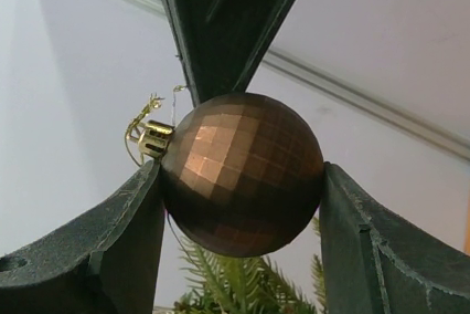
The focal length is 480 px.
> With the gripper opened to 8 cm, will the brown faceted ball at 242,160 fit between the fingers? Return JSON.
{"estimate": true}
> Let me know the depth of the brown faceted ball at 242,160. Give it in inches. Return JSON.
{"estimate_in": 4.7}
